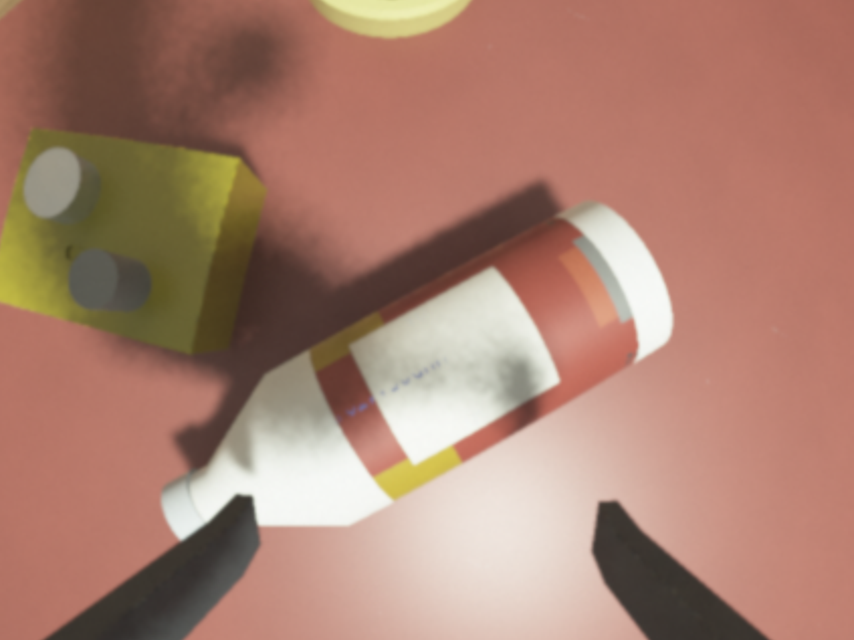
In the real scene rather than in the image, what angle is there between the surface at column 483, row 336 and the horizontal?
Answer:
approximately 15°
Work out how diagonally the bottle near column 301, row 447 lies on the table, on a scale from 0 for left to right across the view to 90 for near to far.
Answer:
approximately 29°
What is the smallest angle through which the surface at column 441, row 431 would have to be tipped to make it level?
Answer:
approximately 23°
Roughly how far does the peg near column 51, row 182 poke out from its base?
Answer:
approximately 0.7 in
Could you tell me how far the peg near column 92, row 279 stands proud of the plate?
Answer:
approximately 1.1 in
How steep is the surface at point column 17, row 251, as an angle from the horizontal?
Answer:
approximately 0°
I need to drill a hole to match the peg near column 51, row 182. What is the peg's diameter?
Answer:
approximately 1.0 in
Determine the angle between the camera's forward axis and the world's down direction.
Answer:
approximately 4°
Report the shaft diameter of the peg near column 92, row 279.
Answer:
approximately 0.8 in
